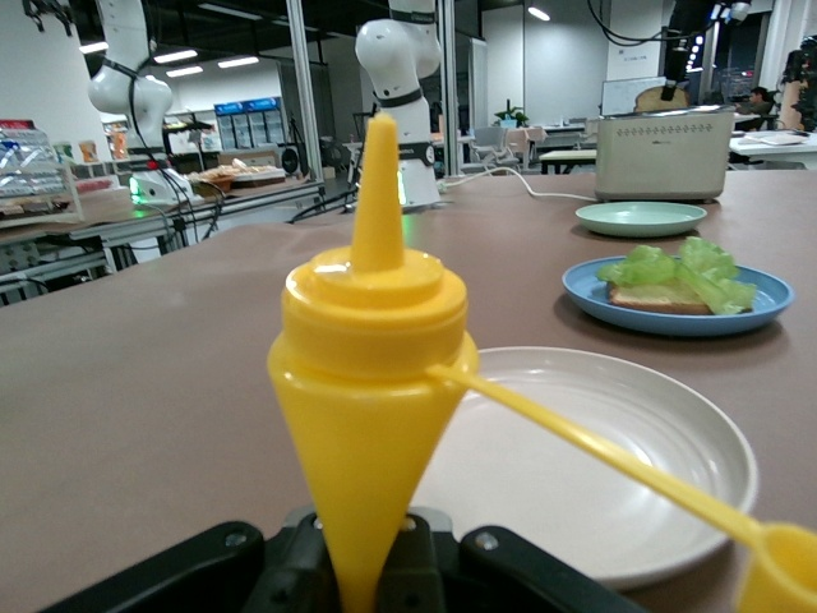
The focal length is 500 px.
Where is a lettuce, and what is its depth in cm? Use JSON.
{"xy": [702, 267], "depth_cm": 47.1}
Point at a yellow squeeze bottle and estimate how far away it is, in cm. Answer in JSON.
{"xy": [375, 309], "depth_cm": 8.9}
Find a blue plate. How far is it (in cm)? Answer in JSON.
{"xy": [582, 277], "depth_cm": 52.9}
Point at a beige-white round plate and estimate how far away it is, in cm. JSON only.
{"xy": [501, 471], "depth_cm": 26.7}
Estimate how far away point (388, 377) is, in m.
0.091
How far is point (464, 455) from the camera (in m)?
0.281
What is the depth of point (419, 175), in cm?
114.8
